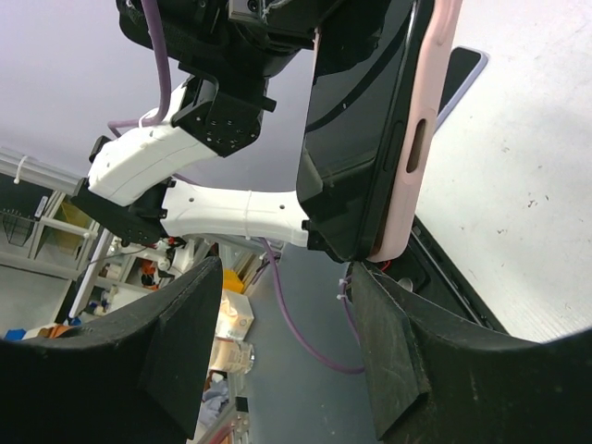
what depth is the black-screened phone @ (356,121) at
Answer in centimeters. Tell me briefly.

About 13.7 cm.

Find the real distance, not the image one, between the black-screened phone @ (356,121) and pixel (344,128). Answer in centimeters. Answer in a sentence.

I'd say 0.9 cm.

Where along the depth axis is pixel (345,231), counting from the camera, in centimeters? Tell me briefly.

Looks like 14.6 cm.

What distance is pixel (344,128) from the camera at, in centimeters? Answer in a sentence.

It's roughly 14.6 cm from the lens.

Give an estimate of the distance between pixel (511,38) and pixel (25,239). Answer in centimeters. Answer in a sentence.

My estimate is 309.0 cm.

Tell me if pixel (511,38) is nearer to the camera than 20 cm.

no

Depth ordering question: pixel (25,239) in front of pixel (73,197) relative to the camera?

no

